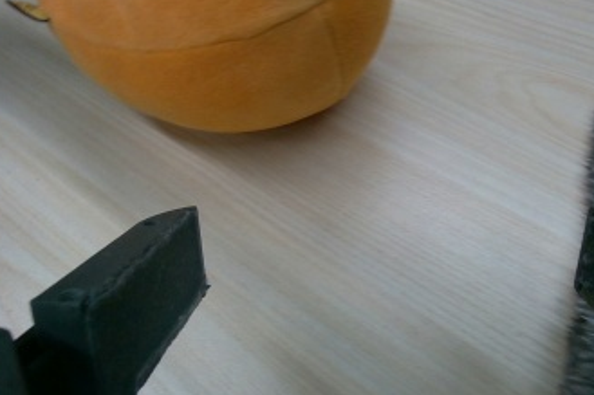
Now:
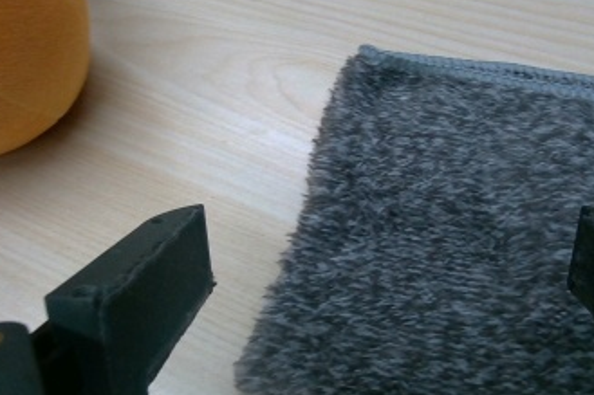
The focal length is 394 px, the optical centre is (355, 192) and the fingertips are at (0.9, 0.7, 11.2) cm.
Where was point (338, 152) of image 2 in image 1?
out of view
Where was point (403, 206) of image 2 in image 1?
out of view
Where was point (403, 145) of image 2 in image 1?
out of view
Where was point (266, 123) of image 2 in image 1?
[524, 135]
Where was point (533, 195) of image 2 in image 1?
out of view
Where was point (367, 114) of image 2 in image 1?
out of view
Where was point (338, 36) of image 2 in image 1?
[585, 61]
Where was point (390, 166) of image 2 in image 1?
out of view
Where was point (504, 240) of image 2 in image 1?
out of view
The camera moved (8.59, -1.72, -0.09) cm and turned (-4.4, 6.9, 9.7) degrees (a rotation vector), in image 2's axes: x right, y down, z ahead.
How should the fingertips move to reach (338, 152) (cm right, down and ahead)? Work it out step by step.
Same point in image 1: out of view, so can't triangulate
Depth ≈ 14.6 cm
Right of the camera = (x - centre x) · depth / focal length = (338 - 355) · 14.6 / 394 = -0.6 cm
Down from the camera = (y - centre y) · depth / focal length = (152 - 192) · 14.6 / 394 = -1.5 cm
From the fingertips = (right, down, depth) - fingertips = (-0.6, -1.5, 14.6) - (0.9, 0.7, 11.2) = (-1.5, -2.2, 3.4) cm
Between the fingers? no
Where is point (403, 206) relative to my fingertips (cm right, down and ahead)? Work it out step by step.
Same point in image 1: out of view, so can't triangulate
Depth ≈ 13.8 cm
Right of the camera = (x - centre x) · depth / focal length = (403 - 355) · 13.8 / 394 = 1.7 cm
Down from the camera = (y - centre y) · depth / focal length = (206 - 192) · 13.8 / 394 = 0.5 cm
From the fingertips = (right, down, depth) - fingertips = (1.7, 0.5, 13.8) - (0.9, 0.7, 11.2) = (0.8, -0.2, 2.6) cm
Between the fingers? no
